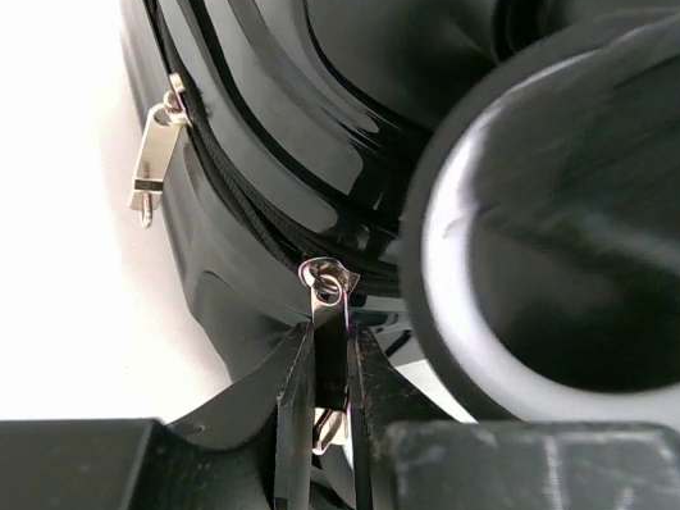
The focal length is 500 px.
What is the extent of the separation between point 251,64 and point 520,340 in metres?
0.111

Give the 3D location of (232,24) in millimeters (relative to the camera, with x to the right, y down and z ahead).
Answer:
(-32, -68, 153)

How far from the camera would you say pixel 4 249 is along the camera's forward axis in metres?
0.220

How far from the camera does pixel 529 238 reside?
0.104 m

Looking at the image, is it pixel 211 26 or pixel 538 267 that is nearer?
pixel 538 267

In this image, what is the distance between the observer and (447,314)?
0.368ft

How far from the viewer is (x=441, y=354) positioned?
0.111 metres

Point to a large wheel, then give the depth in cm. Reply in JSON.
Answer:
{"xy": [578, 221], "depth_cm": 9.7}

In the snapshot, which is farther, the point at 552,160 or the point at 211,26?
the point at 211,26

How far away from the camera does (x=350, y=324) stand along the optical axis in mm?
142

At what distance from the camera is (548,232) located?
0.332 feet

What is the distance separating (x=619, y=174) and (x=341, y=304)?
0.084 meters

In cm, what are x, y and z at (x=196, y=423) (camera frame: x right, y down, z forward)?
(-2.2, 2.6, 7.5)

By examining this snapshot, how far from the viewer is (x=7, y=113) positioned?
0.846ft

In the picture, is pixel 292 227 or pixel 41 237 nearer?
pixel 292 227

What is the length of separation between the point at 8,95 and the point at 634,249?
29.6 cm

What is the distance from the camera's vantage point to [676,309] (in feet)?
0.289

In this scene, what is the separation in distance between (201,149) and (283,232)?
4.5 centimetres
